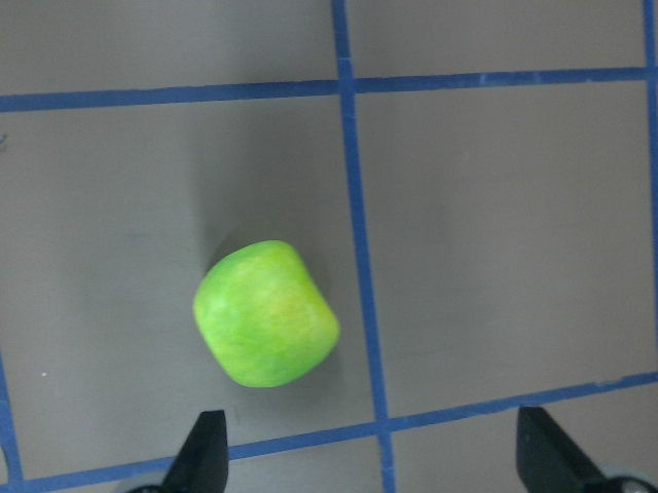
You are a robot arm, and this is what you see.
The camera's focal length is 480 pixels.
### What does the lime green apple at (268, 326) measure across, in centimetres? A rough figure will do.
About 7 centimetres, judging by the image.

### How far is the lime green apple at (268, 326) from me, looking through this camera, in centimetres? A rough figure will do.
Its depth is about 25 centimetres.

